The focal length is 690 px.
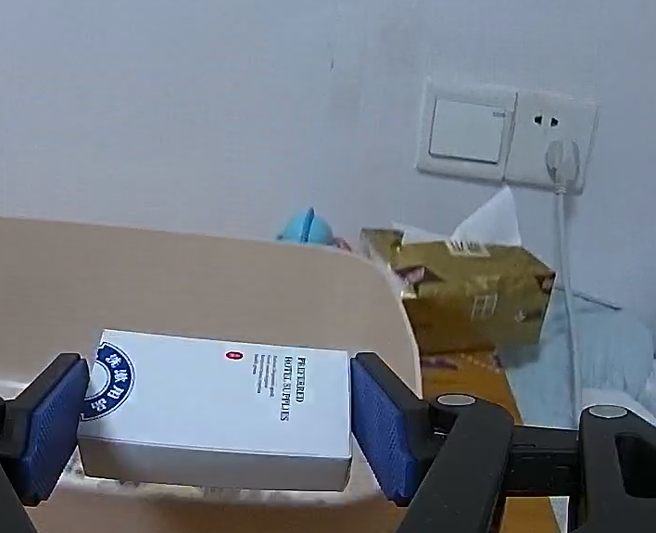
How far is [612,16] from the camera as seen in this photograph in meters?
0.59

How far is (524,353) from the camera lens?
0.57m

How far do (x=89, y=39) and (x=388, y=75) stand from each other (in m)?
0.28

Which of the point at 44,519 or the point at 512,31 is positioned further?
the point at 512,31

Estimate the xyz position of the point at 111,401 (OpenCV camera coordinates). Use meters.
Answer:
(-0.041, 0.027, 0.128)

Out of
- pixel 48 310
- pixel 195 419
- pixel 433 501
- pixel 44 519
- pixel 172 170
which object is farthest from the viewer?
pixel 172 170

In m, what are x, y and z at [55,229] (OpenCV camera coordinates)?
(-0.156, -0.020, 0.374)

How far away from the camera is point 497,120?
62.8 cm

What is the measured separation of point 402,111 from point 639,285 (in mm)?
329

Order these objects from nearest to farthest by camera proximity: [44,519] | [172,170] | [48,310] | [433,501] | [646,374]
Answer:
[433,501] → [44,519] → [48,310] → [646,374] → [172,170]

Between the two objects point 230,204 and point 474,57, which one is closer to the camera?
point 474,57

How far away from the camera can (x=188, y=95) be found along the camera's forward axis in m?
0.62

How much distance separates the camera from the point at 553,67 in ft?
2.01

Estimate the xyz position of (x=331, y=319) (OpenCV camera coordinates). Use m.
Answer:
(0.002, 0.030, 0.388)

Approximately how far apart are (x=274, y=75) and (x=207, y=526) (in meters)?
0.48

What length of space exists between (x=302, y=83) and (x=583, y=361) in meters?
0.36

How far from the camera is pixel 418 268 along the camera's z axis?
1.652ft

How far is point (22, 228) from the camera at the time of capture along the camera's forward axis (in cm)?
37.3

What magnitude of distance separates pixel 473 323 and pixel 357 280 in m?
0.17

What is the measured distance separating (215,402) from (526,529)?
0.29m

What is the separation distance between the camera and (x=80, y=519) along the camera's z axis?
0.20 metres

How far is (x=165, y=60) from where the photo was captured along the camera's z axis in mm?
604
